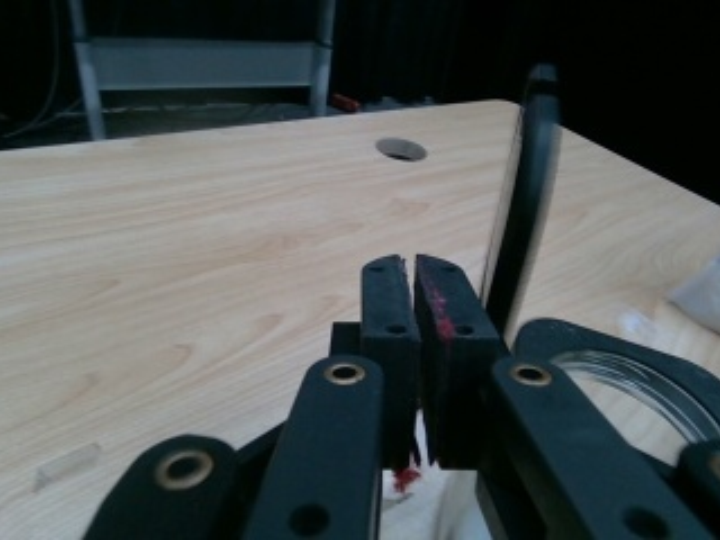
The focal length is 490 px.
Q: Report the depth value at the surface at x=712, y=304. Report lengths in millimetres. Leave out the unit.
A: 300
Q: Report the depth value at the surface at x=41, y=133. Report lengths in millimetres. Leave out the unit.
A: 1468
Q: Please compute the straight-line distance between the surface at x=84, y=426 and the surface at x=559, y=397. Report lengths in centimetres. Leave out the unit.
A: 19.9
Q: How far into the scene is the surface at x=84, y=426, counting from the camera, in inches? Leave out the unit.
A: 7.8
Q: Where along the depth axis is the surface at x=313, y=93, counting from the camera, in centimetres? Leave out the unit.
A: 167.6
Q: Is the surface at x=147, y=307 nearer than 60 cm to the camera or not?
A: yes
